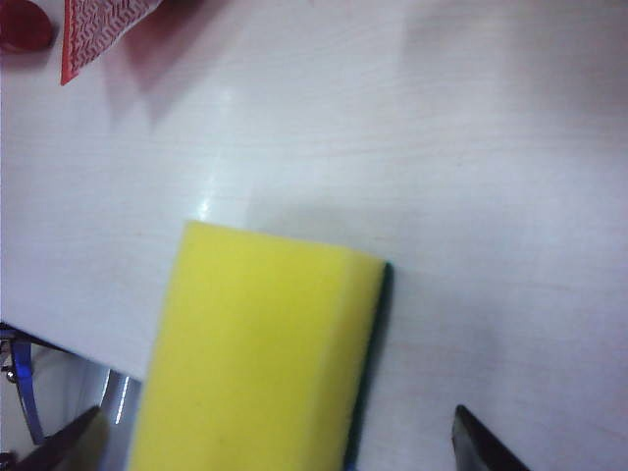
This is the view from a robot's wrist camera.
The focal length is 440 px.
In this photo, of the spot at (x=490, y=126) and the spot at (x=76, y=124), the more distant one is the spot at (x=76, y=124).
distance from the spot at (x=135, y=78) to the spot at (x=413, y=362) is roughly 20.5 cm
The distance from the camera to the spot at (x=413, y=362) is 13.4 cm.
The spot at (x=431, y=254) sits 13.7 cm from the camera.
The spot at (x=135, y=78) sits 24.0 cm from the camera.
